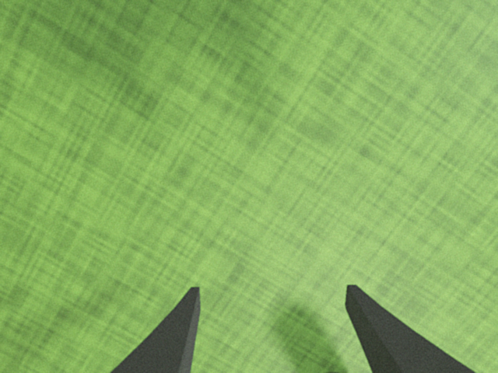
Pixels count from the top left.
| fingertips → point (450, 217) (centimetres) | 12.7 |
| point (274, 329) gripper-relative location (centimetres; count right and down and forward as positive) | [0.8, 7.2, 6.8] |
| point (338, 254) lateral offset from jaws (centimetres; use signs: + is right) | 4.4 |
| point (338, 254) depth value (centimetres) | 18.7 |
